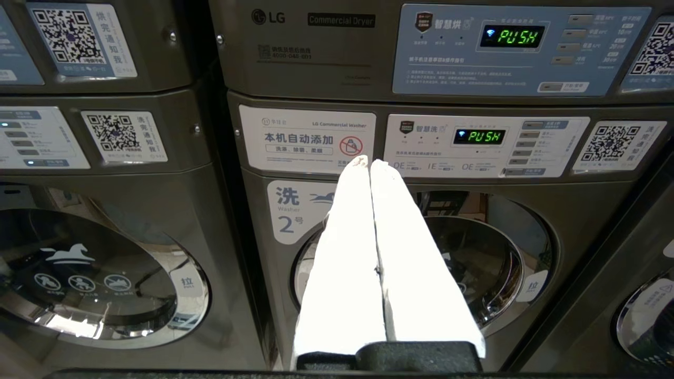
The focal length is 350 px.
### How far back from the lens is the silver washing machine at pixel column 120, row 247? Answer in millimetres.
678

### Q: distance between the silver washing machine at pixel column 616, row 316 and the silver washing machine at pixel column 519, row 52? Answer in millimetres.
699

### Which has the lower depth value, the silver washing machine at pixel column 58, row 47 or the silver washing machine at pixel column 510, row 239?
silver washing machine at pixel column 58, row 47

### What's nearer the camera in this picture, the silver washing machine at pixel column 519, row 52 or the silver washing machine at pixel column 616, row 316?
silver washing machine at pixel column 519, row 52

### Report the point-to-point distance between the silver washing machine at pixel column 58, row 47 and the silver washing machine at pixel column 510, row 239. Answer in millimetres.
749

